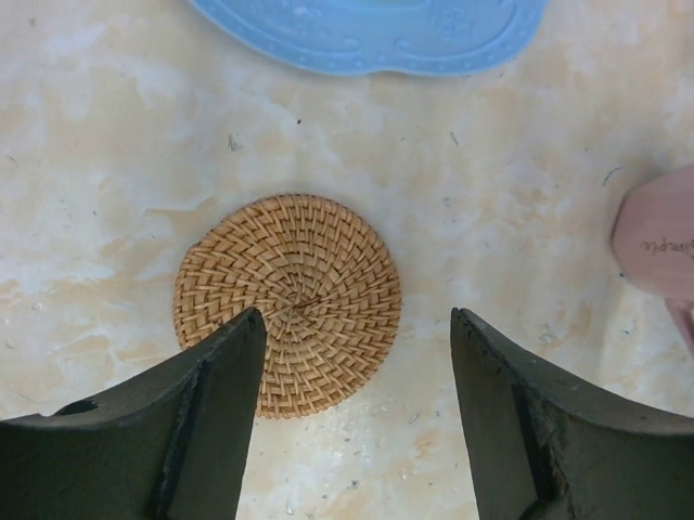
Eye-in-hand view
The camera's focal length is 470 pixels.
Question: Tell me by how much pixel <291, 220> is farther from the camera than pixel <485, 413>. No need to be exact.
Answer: Roughly 4 inches farther from the camera.

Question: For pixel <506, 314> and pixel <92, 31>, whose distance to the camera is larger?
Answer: Probably pixel <506, 314>.

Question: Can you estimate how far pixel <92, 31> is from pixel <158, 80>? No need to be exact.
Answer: Around 1 inch, point to point.

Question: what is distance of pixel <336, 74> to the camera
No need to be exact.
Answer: Its depth is about 7 inches.

